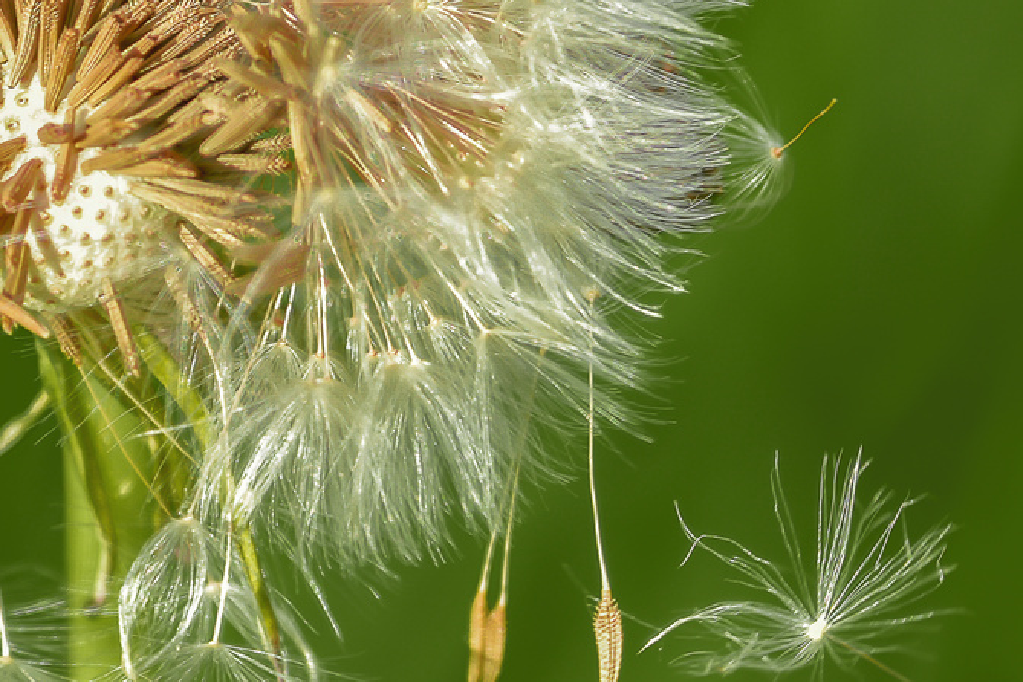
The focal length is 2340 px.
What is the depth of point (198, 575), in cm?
8.2
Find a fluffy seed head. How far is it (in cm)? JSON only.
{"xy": [433, 37], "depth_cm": 7.9}
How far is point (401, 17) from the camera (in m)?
0.078
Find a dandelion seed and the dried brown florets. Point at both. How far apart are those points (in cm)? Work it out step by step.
Dandelion seed: pixel (824, 597), depth ≈ 9.3 cm
Dried brown florets: pixel (71, 144), depth ≈ 7.3 cm
Offset in the image plane ≈ 3.1 cm
Depth offset = 9.3 − 7.3 = 2.0 cm
Distance = √(offset in the image plane² + depth offset²) = √(3.1² + 2.0²) = 3.7 cm
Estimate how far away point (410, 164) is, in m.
0.078
